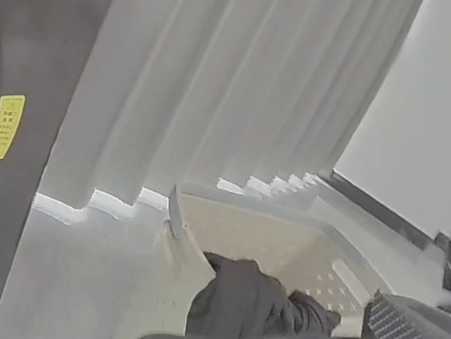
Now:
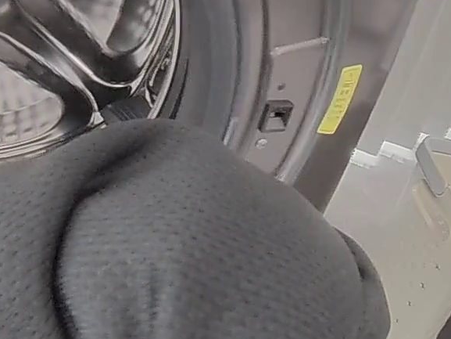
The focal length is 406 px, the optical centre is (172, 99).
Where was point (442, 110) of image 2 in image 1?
[243, 158]
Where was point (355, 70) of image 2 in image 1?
[16, 99]
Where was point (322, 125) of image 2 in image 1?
out of view
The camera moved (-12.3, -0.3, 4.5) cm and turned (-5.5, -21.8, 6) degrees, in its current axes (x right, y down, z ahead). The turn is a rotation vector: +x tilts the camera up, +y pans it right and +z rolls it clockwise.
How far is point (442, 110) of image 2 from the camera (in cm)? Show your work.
In image 1: (243, 158)
Lens distortion: too large to triangulate
Estimated depth ≈ 131.5 cm
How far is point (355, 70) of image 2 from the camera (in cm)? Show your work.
In image 1: (16, 99)
Lens distortion: too large to triangulate
Estimated depth ≈ 26.1 cm
